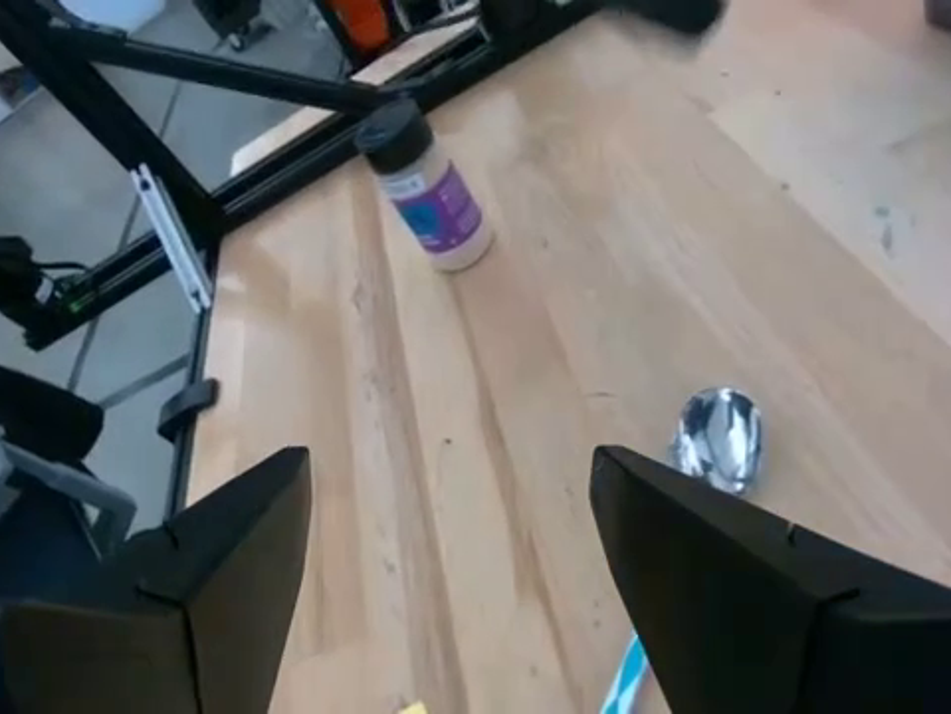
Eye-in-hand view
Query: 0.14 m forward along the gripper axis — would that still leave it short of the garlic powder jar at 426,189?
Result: yes
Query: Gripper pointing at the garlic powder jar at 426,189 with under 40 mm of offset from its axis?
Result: yes
